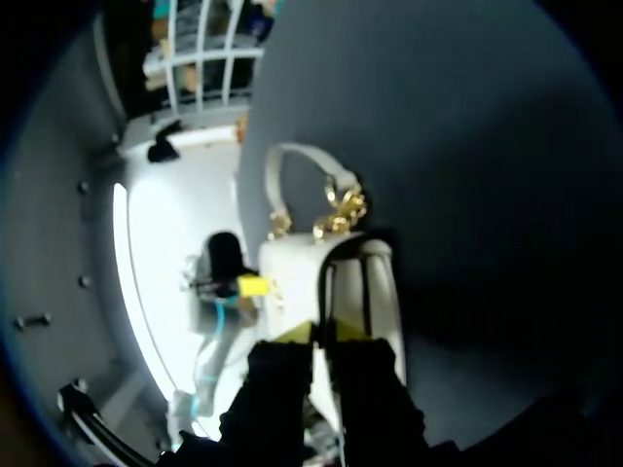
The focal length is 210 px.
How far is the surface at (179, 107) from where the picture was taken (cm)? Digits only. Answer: 237.3
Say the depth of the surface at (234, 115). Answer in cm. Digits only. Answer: 279.2
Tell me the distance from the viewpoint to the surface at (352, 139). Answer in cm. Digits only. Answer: 12.2
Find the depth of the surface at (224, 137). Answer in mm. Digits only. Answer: 2701
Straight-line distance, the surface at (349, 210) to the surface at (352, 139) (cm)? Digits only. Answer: 4.7
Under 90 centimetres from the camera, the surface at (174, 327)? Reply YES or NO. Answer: NO
